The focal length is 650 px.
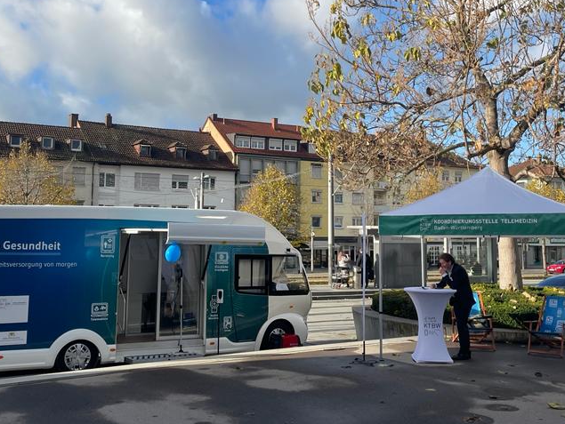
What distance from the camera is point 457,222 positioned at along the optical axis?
11145 mm

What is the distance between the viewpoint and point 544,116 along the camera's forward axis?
13970 mm

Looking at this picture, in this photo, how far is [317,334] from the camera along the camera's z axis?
1720cm

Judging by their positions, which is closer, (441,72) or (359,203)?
(441,72)

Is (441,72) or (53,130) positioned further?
(53,130)

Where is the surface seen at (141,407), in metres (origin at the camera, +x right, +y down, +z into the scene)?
(-1.63, 2.25, 7.61)

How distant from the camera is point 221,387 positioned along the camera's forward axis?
8.69 m

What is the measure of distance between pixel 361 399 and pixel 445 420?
1.23 m

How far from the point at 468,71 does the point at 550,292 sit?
5841 mm

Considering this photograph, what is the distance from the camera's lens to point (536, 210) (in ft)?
36.1

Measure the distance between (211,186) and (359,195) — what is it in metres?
16.2

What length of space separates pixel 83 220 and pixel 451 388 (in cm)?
629

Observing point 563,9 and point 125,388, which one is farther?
point 563,9

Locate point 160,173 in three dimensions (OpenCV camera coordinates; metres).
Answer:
(-10.92, -3.44, 57.89)

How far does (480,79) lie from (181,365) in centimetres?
916

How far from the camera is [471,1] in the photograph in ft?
44.6

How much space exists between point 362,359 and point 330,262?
1054 inches

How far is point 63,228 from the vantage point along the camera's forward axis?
10.6 meters

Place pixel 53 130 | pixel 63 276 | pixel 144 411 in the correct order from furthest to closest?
pixel 53 130, pixel 63 276, pixel 144 411

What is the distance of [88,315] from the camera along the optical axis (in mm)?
10821

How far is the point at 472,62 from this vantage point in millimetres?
13721

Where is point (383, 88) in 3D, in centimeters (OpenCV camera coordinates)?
(223, -275, 1441)

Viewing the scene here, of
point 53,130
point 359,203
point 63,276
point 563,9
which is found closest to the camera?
point 63,276
